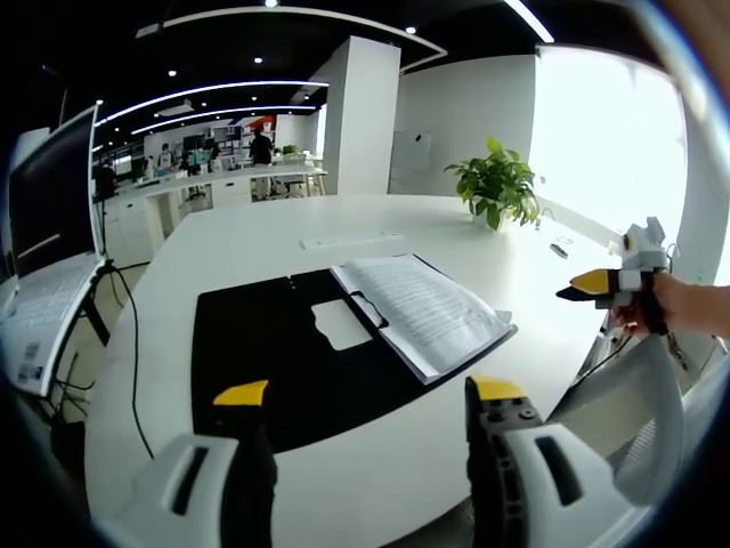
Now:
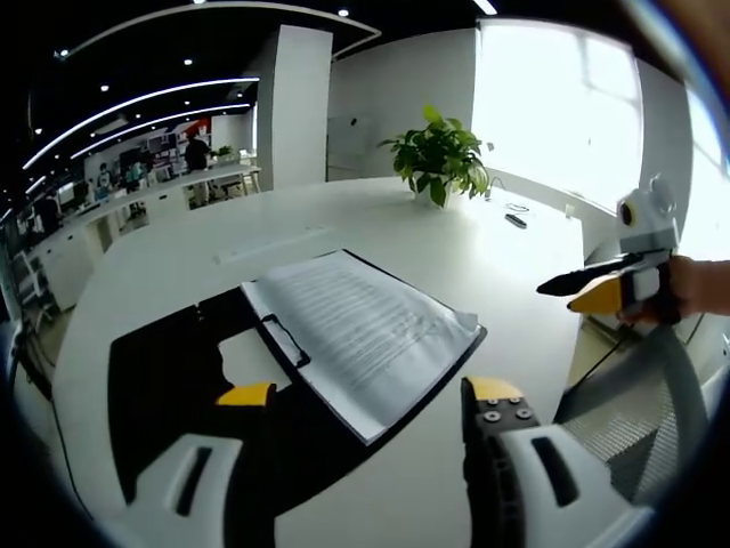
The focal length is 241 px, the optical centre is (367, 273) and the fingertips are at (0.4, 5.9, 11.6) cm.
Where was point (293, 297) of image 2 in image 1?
[376, 281]
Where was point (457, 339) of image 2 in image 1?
[495, 327]
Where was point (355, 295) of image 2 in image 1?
[423, 287]
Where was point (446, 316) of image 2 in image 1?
[488, 311]
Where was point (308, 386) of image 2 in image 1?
[385, 341]
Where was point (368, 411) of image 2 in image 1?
[429, 361]
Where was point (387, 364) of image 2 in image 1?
[444, 334]
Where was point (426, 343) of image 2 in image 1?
[473, 326]
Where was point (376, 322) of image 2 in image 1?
[439, 307]
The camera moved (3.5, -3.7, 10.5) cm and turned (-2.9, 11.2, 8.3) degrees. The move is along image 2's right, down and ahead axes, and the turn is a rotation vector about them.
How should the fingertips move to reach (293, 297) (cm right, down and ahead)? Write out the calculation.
Match in image 1: (376, 281)
Lens distortion: too large to triangulate
Depth ≈ 32.8 cm
Right of the camera ≈ -10.5 cm
Down from the camera ≈ 3.4 cm
From the fingertips = (right, down, depth) − fingertips = (-10.5, 3.4, 32.8) − (0.4, 5.9, 11.6) = (-10.9, -2.5, 21.2) cm
Between the fingers? no
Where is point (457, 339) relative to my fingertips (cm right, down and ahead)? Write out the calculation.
Match in image 1: (495, 327)
Lens distortion: large, but it mostly cancels out here
Without the rotation = (495, 327) rotated by (2.9, -11.2, -8.3) degrees = (444, 296)
Parallax in y = 296 − 339 = -43 px
Pixels from centre = 296 − 273 = 23 px
Depth = (focal length × move down − pixels from centre × move ahead) ÷ parallax = (241 × (-3.7) − 23 × 10.5) ÷ (-43) = (-891.7 − 241.5) ÷ (-43) = -1133.2 ÷ (-43) = 26.4 cm
Right of the camera ≈ 10.6 cm
Down from the camera ≈ 7.8 cm
From the fingertips = (right, down, depth) − fingertips = (10.6, 7.8, 26.4) − (0.4, 5.9, 11.6) = (10.2, 1.9, 14.8) cm
Between the fingers? no
